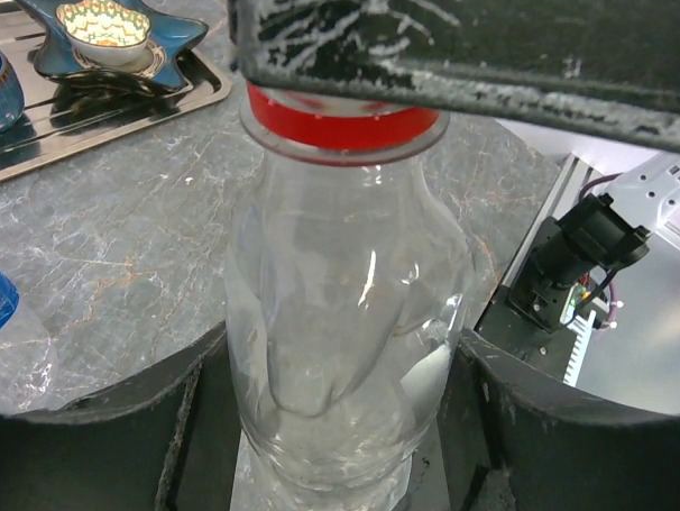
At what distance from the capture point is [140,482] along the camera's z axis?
0.219 feet

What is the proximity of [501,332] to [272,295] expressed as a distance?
46.6 cm

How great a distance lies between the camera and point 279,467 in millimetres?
106

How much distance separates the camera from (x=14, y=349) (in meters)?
0.34

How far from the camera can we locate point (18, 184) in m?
0.42

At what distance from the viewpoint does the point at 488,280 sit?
0.55 m

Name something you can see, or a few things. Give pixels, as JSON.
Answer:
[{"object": "clear bottle", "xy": [340, 329]}]

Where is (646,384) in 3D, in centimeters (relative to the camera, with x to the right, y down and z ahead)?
(38.2, 16.1, 53.4)

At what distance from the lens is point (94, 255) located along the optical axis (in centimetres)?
40.8

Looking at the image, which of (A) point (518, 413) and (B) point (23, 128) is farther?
(B) point (23, 128)

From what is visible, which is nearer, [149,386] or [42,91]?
[149,386]

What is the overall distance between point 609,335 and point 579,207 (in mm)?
196

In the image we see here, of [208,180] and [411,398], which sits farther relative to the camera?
[208,180]

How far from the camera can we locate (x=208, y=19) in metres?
0.66

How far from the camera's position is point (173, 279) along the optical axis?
16.54 inches

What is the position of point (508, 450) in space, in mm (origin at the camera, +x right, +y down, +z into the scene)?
(30, 34, 76)

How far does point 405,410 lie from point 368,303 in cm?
3.0

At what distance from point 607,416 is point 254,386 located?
0.228 feet
